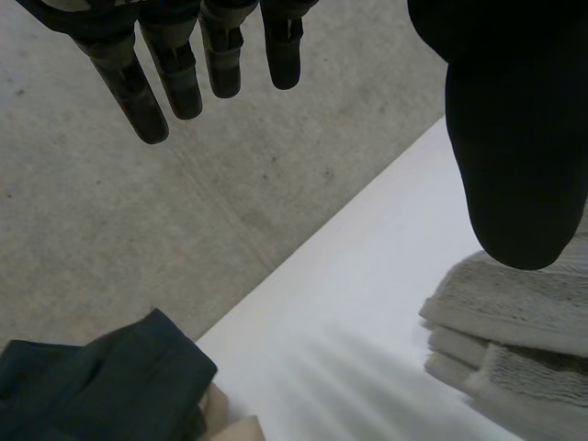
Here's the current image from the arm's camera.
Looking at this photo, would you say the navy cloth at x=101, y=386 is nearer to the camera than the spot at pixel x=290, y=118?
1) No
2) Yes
2) Yes
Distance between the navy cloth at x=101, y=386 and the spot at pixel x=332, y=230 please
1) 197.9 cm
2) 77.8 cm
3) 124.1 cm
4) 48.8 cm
4) 48.8 cm
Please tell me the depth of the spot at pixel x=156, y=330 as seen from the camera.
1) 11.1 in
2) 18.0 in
1) 11.1 in
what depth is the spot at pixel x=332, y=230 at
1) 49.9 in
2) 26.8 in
2) 26.8 in
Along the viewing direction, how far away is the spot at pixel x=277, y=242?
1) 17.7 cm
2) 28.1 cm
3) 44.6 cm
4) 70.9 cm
4) 70.9 cm
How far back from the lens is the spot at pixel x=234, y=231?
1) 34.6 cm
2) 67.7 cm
2) 67.7 cm
